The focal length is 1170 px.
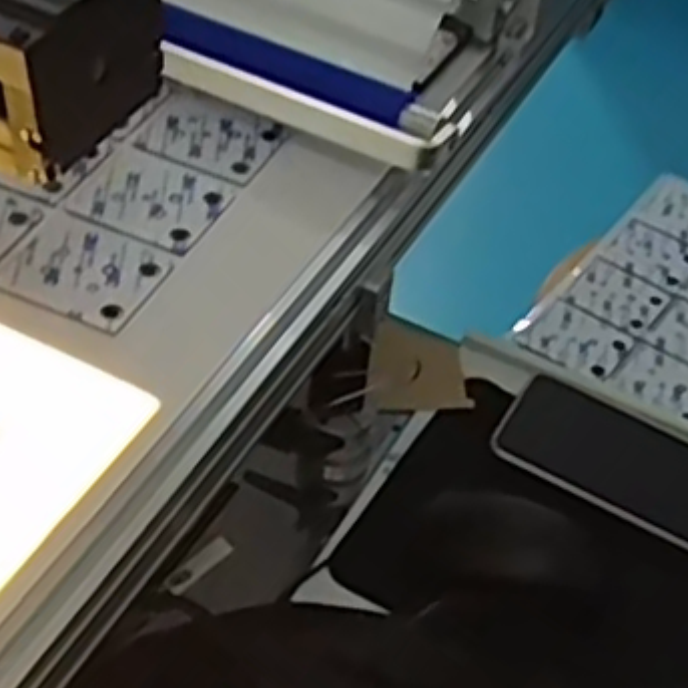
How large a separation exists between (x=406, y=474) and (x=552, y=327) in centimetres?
22.6

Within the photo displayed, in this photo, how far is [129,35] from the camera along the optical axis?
18.95 inches

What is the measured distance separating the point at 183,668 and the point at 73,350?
0.476 ft

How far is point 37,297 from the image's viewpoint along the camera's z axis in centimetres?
52.9

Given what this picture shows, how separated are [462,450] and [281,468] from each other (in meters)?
0.112

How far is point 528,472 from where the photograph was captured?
2.187 feet

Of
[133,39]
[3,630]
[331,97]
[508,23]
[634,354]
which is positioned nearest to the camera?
[3,630]

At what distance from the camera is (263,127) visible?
63.2 cm

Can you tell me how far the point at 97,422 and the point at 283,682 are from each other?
0.132 m

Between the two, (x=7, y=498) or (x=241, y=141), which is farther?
(x=241, y=141)

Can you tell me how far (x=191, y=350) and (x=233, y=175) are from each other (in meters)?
0.123

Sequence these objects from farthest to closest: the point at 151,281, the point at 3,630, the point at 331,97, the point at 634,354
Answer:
the point at 634,354
the point at 331,97
the point at 151,281
the point at 3,630

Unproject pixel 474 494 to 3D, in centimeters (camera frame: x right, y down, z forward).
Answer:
(7.4, 8.6, 66.0)

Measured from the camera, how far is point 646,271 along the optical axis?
90.2cm

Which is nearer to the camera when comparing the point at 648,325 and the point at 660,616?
the point at 660,616

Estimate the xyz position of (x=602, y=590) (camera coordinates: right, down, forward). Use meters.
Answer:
(0.139, 0.132, 0.615)

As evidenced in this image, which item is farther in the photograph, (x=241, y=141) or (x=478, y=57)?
(x=478, y=57)

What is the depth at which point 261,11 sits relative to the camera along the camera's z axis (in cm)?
71.6

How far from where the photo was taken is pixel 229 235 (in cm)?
56.9

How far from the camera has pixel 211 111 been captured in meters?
0.638

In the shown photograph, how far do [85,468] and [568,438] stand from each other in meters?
0.311

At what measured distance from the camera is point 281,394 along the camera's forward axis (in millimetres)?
529

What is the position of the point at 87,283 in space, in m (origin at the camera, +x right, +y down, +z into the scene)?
(-0.117, -0.027, 0.539)
